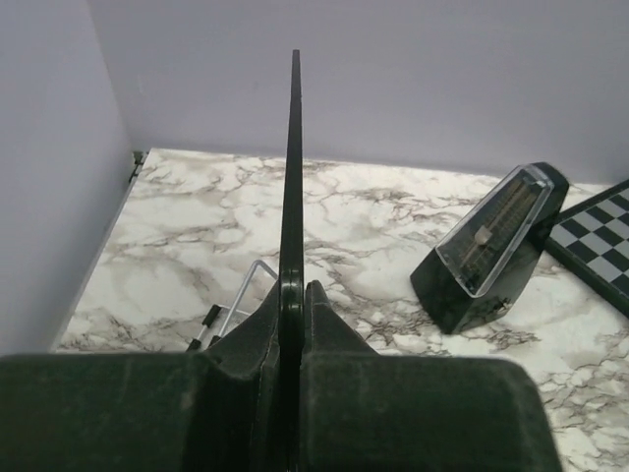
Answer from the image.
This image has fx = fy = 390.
Prompt: Need to know if the point at (x=344, y=130) is further from the camera than the point at (x=129, y=282). True or false?
Response: True

Prompt: Need to know if the point at (x=253, y=54) is further from the camera than the point at (x=388, y=328). True or false?
Response: True

Prompt: From the camera, how far is the point at (x=115, y=24), in cm? Tell me briefly.
Response: The camera is separated from the point at (x=115, y=24) by 51.5 cm.

